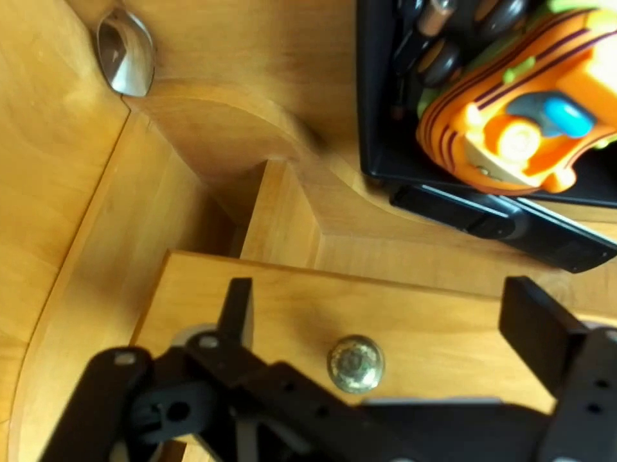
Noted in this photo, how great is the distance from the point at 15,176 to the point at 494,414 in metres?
0.284

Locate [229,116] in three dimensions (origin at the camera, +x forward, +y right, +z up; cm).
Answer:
(33.9, -5.7, 8.3)

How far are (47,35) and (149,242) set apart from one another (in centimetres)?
16.5

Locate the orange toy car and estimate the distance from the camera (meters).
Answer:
(546, 109), 0.205 meters

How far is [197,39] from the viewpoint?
0.296 m

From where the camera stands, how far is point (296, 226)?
413mm

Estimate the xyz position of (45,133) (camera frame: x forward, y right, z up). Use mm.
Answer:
(291, -165, 62)

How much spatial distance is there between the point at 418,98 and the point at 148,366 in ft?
0.732

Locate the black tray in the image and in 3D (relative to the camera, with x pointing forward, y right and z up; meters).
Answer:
(369, 147), at (0.289, 0.037, 0.051)

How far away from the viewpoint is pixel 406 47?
0.810 ft

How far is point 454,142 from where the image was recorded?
0.766ft

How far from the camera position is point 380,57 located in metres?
0.235

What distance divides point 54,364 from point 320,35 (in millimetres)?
266

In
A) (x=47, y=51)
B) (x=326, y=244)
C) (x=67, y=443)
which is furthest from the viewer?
(x=326, y=244)

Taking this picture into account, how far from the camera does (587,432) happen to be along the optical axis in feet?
0.257

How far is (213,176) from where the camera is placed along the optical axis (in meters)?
0.431

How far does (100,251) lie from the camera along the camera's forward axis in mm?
333

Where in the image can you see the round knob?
(355,364)

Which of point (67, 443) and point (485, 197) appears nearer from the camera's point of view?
point (67, 443)

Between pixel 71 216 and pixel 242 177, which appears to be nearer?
pixel 71 216
